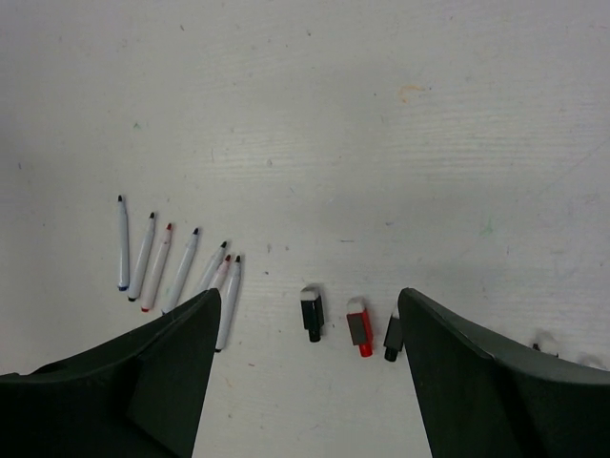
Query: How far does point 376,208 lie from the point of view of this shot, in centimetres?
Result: 25.9 centimetres
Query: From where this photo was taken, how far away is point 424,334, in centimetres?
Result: 11.7 centimetres
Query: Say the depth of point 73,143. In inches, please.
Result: 13.6 inches
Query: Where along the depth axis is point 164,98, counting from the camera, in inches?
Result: 12.0 inches
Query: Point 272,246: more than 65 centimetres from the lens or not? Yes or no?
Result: no
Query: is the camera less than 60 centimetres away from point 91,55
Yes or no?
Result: yes
